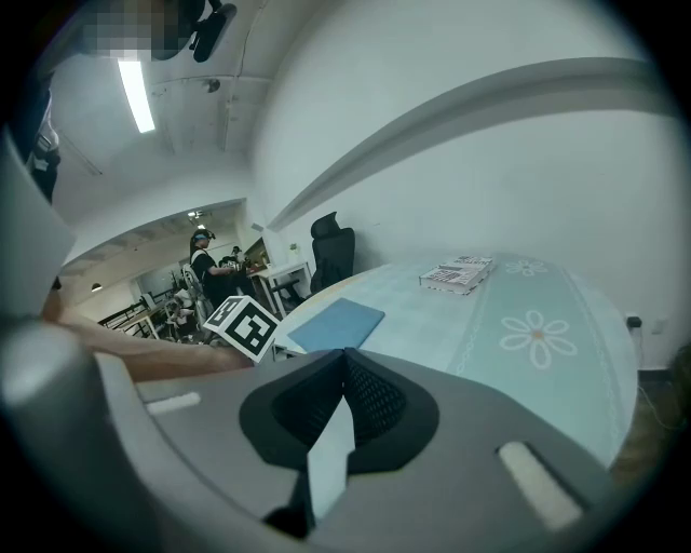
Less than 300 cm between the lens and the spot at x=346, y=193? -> yes
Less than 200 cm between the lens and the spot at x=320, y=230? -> yes
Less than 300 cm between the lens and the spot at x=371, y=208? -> yes
